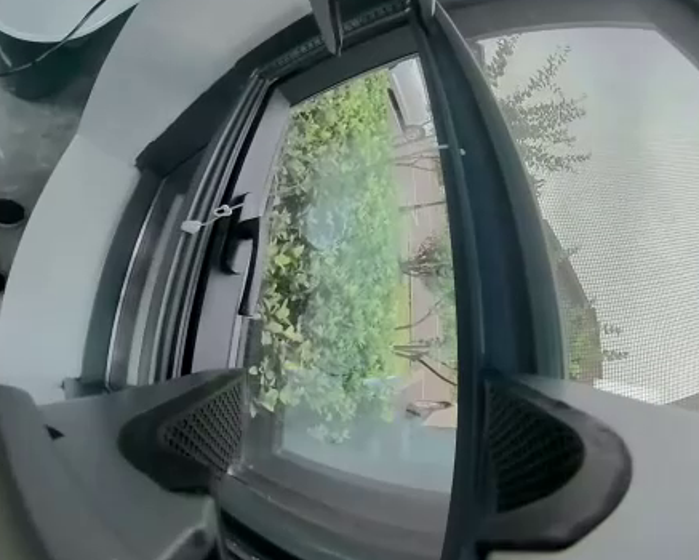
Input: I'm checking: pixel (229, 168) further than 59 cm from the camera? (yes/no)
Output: No.
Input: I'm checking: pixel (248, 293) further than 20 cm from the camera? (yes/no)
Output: Yes.
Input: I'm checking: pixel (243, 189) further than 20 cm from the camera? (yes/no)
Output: Yes.
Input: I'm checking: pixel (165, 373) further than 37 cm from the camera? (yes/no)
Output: No.
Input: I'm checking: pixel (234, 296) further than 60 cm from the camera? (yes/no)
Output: No.
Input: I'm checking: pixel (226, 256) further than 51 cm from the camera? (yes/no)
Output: No.
